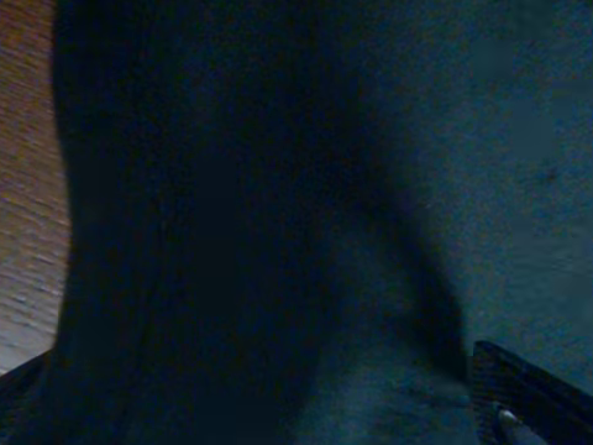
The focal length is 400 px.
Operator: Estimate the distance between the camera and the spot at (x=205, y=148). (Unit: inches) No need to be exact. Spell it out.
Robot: Four inches.
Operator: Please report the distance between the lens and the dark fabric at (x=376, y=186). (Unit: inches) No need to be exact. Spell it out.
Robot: Four inches.
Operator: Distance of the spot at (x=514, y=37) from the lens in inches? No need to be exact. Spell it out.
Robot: Four inches.
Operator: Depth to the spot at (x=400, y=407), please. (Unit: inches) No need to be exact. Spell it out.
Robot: Four inches.
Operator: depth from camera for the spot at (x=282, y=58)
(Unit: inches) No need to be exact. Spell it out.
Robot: Four inches.
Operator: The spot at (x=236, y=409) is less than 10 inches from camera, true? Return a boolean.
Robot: True
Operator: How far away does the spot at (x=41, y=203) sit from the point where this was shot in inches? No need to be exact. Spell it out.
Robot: Three inches.
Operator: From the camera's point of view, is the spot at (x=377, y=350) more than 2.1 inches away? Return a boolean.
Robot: True
